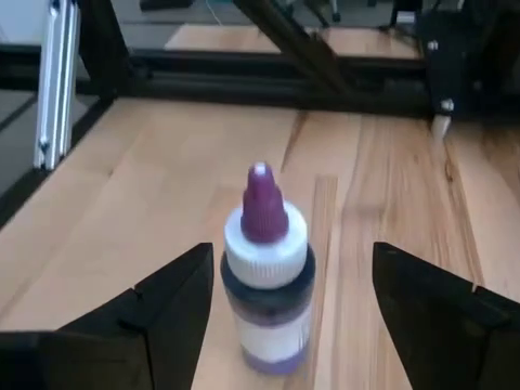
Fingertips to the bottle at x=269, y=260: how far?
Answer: It measures 9 mm.
